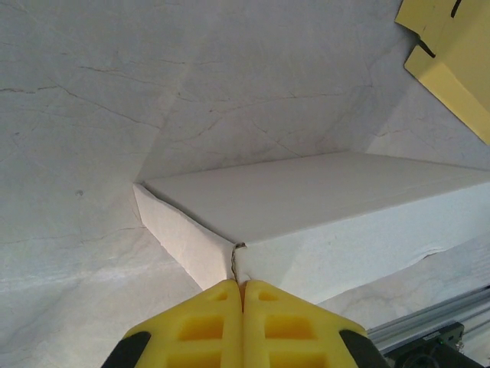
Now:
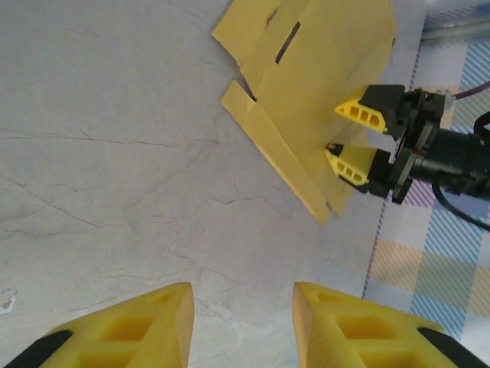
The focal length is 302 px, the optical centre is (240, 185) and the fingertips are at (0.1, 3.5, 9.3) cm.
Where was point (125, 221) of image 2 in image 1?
[315, 152]
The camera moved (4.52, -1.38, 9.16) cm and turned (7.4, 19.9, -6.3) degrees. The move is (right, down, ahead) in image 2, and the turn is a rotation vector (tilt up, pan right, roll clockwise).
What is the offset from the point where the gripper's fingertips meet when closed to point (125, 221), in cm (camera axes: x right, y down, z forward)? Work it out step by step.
In image 1: (315, 152)
Lens distortion: small
Without the rotation = (315, 152) rotated by (-7.4, -19.9, 6.3) degrees = (209, 194)
Shift in x = 209 - 125 = 84 px
Pixels from centre = 209 - 240 = -31 px
Depth = (focal length * move right - pixels from centre * move ahead) / shift = (302 * 4.52 - (-31) * 9.16) / 84 = (1365.04 - (-283.96)) / 84 = 1649 / 84 = 19.6 cm
Right of the camera = (x - centre x) * depth / focal length = (125 - 240) * 19.6 / 302 = -7.5 cm
Down from the camera = (y - centre y) * depth / focal length = (221 - 185) * 19.6 / 302 = 2.3 cm
Offset = (right, down, depth) - fingertips = (-7.5, 2.3, 19.6) - (0.1, 3.5, 9.3) = (-7.6, -1.2, 10.3) cm
Between the fingers? no
